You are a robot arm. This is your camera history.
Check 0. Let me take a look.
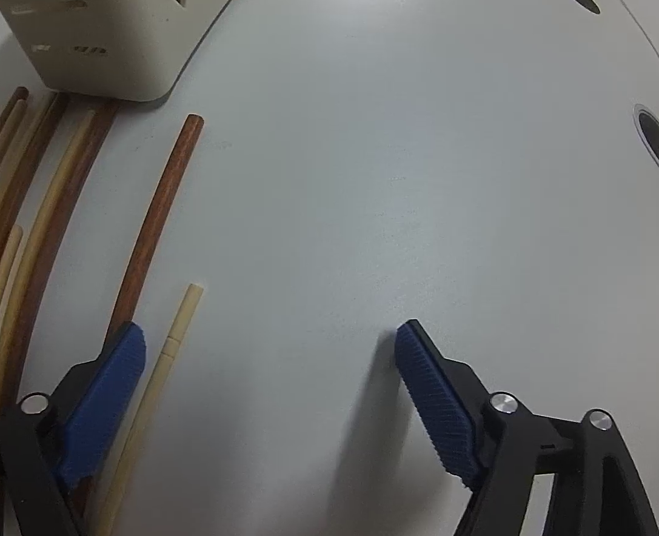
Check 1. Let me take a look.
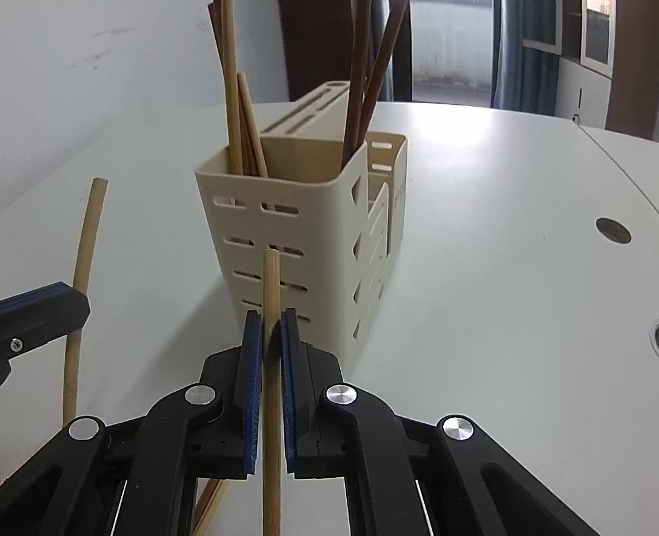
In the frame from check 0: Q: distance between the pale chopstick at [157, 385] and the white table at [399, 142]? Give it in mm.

146

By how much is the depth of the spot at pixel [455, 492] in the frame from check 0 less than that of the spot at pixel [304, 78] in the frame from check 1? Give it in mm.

1915

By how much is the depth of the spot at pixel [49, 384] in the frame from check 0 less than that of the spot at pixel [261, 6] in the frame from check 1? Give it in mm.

1466

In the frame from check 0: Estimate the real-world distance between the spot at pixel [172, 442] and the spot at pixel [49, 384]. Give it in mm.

55

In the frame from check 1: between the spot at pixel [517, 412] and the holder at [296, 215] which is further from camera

spot at pixel [517, 412]

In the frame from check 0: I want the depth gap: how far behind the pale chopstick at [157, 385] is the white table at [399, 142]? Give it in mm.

44

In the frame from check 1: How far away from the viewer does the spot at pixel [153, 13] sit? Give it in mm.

887

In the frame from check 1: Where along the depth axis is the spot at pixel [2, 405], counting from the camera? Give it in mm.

213

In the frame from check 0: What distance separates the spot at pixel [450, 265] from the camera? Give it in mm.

152

